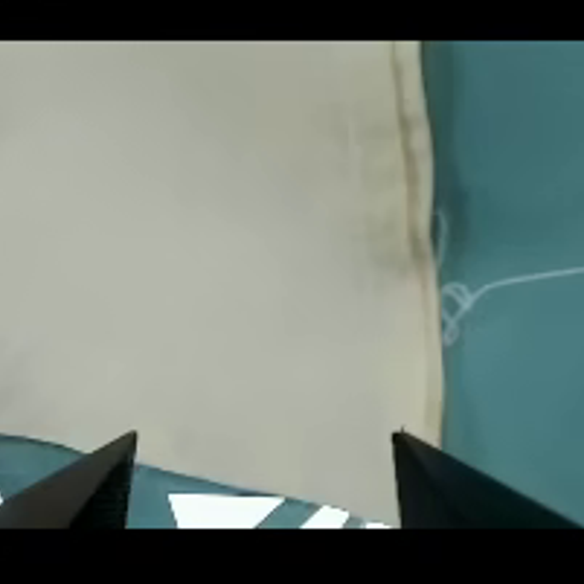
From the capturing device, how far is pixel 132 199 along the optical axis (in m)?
0.289

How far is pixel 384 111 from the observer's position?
0.217 m

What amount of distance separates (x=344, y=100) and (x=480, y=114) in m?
0.046

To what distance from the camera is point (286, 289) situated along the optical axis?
257mm

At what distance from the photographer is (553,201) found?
197mm

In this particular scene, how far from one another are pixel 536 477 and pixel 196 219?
6.24 inches

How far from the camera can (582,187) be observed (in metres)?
0.191

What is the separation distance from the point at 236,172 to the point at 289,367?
79 mm

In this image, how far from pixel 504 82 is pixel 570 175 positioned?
0.032 meters

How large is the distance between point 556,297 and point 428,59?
0.081 meters

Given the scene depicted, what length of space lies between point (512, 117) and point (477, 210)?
28 mm

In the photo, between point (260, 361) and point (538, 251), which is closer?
point (538, 251)

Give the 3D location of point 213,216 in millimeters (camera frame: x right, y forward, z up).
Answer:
(-32, 268, 30)

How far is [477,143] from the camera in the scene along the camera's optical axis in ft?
0.667

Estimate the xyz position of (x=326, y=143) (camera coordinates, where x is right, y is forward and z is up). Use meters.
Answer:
(0.012, 0.231, 0.051)

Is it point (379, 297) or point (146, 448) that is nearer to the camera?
point (379, 297)

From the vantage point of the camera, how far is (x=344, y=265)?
0.787ft

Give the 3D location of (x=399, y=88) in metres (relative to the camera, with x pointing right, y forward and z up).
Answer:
(0.033, 0.213, 0.063)

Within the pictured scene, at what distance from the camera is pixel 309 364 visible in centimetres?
26.1

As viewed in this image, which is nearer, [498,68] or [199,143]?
[498,68]

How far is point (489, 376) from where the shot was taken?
0.221 meters
